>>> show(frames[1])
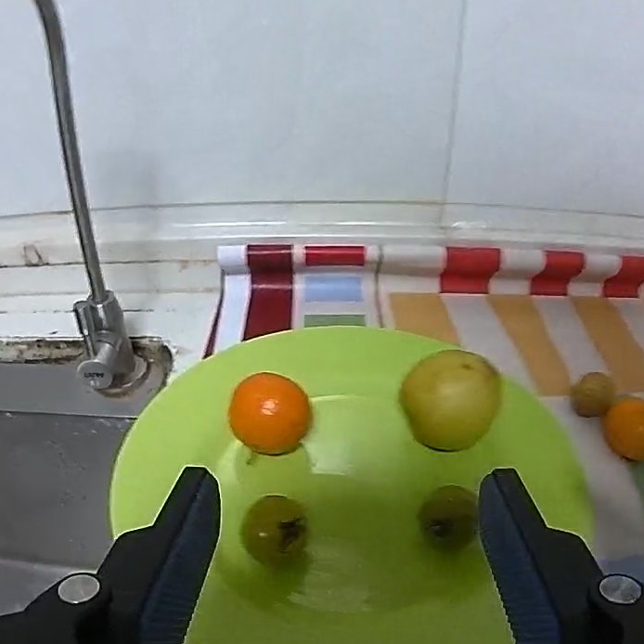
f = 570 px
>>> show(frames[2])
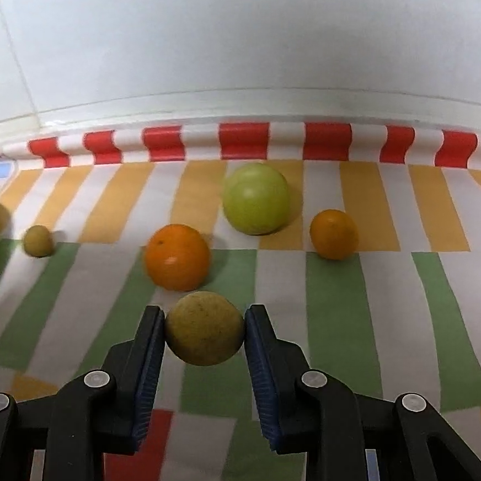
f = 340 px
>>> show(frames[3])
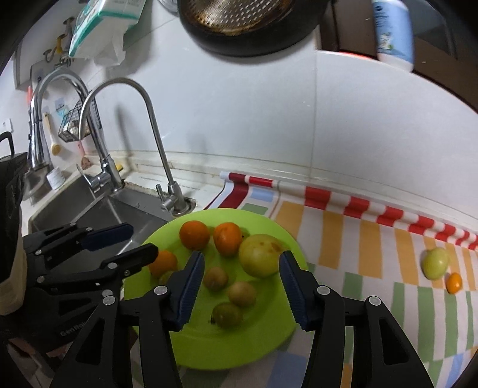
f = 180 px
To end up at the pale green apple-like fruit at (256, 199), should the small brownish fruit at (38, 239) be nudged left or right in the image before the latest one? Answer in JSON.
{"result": "right"}
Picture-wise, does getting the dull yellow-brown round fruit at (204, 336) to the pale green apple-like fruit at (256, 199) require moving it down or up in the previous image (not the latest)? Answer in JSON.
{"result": "up"}
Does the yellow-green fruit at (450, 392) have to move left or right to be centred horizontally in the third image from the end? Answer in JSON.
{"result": "left"}
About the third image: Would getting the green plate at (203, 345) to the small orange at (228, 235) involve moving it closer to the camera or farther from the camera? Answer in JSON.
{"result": "farther"}
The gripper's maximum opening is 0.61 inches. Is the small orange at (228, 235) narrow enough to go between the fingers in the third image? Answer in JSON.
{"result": false}
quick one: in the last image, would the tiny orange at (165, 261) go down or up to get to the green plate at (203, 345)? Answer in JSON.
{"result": "down"}
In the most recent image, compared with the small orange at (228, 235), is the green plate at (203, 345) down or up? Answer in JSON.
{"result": "down"}
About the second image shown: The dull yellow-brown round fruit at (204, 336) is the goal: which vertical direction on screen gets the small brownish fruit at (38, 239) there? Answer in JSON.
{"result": "down"}
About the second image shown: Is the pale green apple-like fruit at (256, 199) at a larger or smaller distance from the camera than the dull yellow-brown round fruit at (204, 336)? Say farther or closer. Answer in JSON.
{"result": "farther"}
